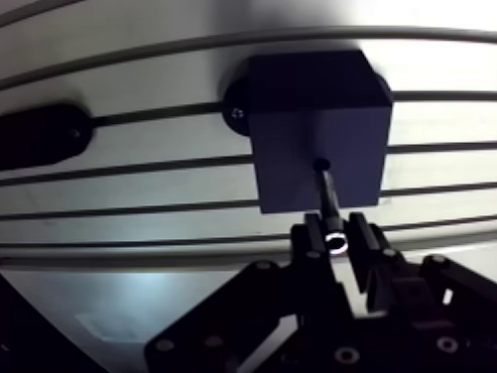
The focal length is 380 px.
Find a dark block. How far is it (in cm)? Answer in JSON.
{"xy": [318, 93], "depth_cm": 19.7}
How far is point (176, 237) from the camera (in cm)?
36.6
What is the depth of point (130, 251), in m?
0.39
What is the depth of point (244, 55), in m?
0.24
